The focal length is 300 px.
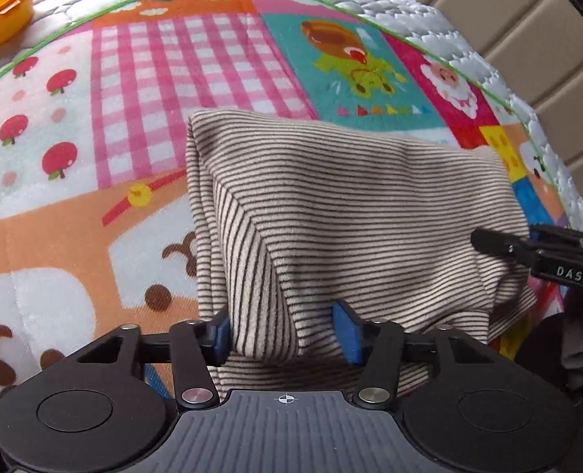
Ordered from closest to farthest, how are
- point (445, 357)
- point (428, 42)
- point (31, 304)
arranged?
point (445, 357) → point (31, 304) → point (428, 42)

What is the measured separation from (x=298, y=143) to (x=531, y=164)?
1.684 feet

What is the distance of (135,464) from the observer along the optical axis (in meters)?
0.04

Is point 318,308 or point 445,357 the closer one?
point 445,357

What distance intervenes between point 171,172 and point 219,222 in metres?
0.07

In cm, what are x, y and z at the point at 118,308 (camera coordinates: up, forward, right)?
(-4.2, 14.9, -9.9)

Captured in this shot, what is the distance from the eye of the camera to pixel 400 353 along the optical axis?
7.9 cm

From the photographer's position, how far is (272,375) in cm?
14.2

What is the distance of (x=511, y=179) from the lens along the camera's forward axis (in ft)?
1.19

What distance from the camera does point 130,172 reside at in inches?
7.01

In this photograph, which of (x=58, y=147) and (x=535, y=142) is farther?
(x=535, y=142)

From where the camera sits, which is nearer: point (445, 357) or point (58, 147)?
point (445, 357)

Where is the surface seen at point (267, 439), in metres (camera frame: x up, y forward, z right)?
(-0.038, 0.047, -0.004)

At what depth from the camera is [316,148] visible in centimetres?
15.8

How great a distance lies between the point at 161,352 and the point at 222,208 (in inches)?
3.03

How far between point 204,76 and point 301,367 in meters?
0.24

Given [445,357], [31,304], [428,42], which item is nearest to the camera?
[445,357]

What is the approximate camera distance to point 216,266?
0.14m

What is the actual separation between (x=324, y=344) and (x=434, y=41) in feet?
1.93

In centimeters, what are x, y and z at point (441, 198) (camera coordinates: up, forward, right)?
(2.8, 20.4, 11.2)

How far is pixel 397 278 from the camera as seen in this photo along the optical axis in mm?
160

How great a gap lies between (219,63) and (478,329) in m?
0.30

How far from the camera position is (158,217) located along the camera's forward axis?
177 mm
